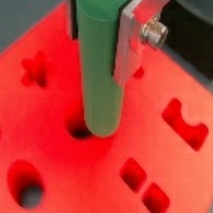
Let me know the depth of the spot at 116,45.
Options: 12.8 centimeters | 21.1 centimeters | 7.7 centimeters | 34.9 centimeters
12.8 centimeters
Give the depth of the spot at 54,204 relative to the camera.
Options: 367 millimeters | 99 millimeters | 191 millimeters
191 millimeters
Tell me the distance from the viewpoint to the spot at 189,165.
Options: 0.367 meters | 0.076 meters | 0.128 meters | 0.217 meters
0.217 meters
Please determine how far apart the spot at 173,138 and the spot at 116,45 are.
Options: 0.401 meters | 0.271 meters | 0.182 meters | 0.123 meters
0.123 meters
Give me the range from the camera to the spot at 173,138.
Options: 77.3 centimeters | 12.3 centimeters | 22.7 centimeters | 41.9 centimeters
22.7 centimeters
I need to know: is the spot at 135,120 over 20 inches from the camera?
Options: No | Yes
No
